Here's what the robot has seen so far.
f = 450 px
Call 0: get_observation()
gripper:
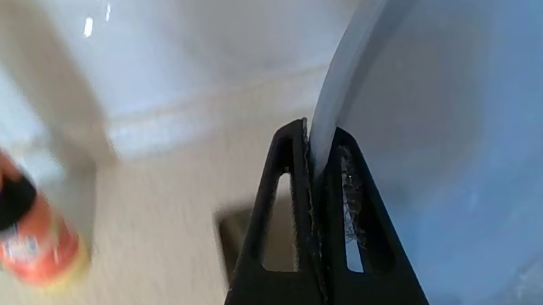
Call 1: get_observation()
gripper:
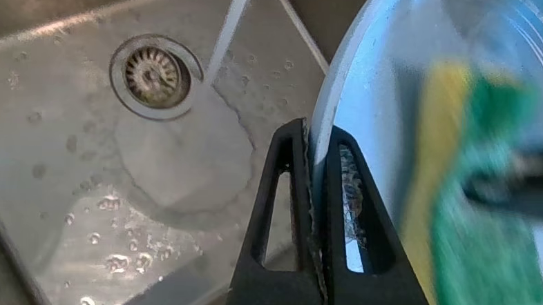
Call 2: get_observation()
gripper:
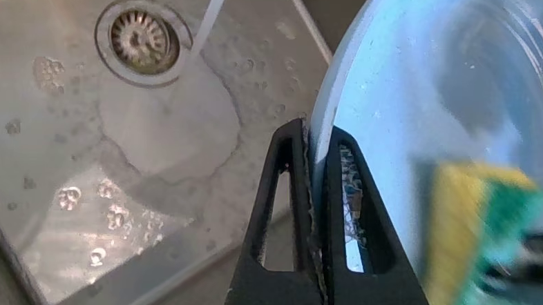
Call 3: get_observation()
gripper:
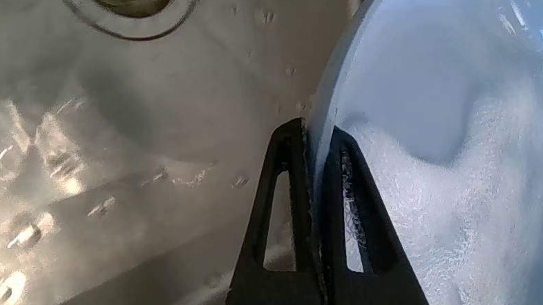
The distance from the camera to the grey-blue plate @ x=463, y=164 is 18.6 centimetres.
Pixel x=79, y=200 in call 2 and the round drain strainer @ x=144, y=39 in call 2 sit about 20.0 centimetres from each other.
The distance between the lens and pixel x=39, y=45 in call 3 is 26.0 centimetres.
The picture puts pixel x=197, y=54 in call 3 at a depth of 33.6 centimetres.
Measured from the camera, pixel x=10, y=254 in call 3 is 25.8 centimetres away.
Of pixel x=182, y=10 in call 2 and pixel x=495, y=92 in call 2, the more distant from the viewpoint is pixel x=182, y=10 in call 2.
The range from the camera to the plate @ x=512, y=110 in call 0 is 18.6 centimetres.
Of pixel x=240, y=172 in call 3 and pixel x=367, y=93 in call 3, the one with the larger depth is pixel x=240, y=172 in call 3.
